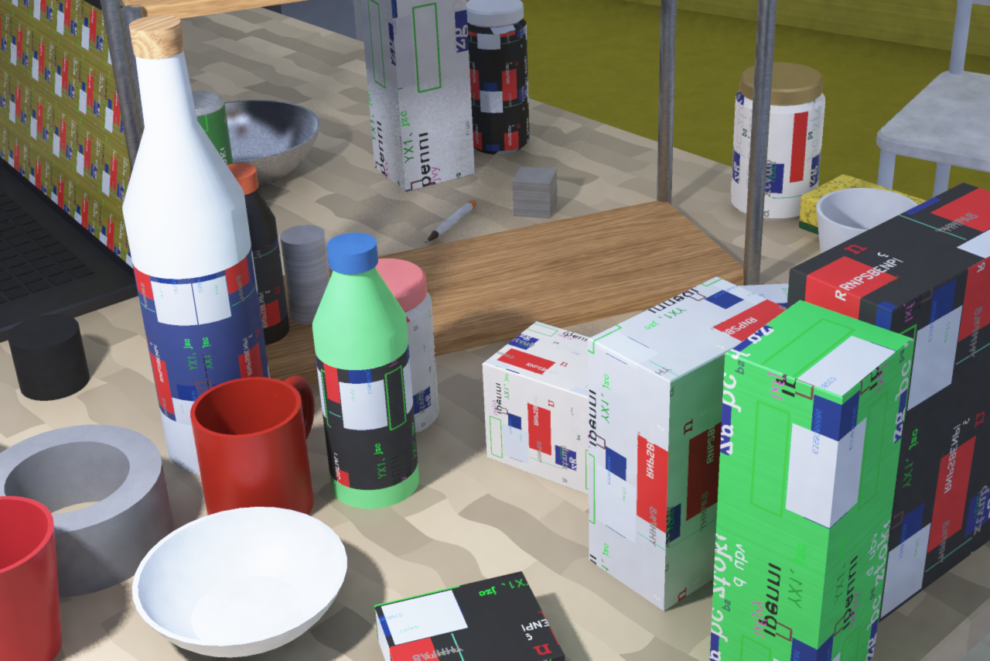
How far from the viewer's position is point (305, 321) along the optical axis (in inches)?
43.60

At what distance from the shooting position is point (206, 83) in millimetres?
1624

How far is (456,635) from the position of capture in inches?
30.44

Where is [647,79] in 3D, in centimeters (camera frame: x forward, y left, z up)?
(424.6, -45.7, 75.2)

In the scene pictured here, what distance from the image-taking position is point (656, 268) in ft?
3.828

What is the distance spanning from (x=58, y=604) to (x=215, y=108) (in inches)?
20.25

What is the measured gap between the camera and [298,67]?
1657mm

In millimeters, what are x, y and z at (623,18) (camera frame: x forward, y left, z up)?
(4758, -432, 1047)

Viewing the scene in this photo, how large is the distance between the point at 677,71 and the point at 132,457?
359.3 cm

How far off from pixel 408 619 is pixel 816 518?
239 mm

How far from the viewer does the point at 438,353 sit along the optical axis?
1080 mm

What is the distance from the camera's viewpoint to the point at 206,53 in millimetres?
1713

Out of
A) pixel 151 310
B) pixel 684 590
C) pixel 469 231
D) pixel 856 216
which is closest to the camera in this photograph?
pixel 684 590

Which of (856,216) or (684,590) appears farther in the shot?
(856,216)

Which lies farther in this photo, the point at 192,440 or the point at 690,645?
the point at 192,440

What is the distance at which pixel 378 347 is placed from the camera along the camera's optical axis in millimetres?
861

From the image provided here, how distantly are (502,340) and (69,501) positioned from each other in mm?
345
